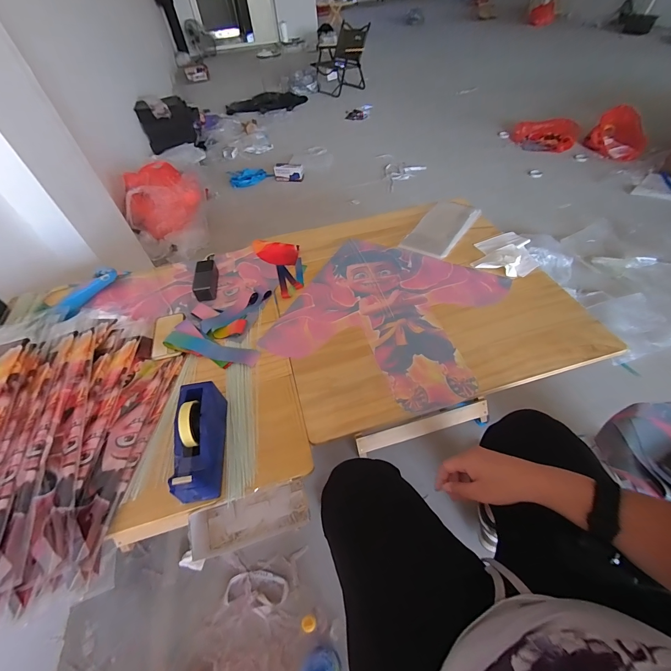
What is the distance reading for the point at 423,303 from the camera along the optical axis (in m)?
0.877

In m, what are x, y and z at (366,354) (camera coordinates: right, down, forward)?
(0.074, 0.045, 0.765)

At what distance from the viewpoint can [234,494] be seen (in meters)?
0.594

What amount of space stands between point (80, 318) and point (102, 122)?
209.6 centimetres

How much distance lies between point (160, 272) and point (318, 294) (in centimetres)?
52.0

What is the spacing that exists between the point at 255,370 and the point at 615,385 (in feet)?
4.446

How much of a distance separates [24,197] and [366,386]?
1.254 meters

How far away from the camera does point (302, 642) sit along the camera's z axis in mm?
834

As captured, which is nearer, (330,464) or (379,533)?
(379,533)

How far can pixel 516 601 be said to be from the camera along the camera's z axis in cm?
41.0

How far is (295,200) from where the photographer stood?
7.244 feet

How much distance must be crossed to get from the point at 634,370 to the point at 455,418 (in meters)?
0.748

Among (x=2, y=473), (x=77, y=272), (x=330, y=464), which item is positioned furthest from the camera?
(x=77, y=272)

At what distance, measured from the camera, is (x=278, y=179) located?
2318mm

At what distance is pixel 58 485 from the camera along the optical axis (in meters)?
0.561

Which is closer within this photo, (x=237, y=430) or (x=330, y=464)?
(x=237, y=430)

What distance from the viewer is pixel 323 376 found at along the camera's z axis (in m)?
0.744

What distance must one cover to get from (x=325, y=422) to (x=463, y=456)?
292mm

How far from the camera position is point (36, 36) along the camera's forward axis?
1.711 m

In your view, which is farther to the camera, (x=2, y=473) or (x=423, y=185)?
(x=423, y=185)

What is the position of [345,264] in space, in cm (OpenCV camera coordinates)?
(3.2, -21.9, 99.5)

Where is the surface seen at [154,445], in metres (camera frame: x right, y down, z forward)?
(-0.372, 0.227, 0.662)

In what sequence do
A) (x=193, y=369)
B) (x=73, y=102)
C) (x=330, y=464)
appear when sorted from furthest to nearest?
1. (x=73, y=102)
2. (x=330, y=464)
3. (x=193, y=369)
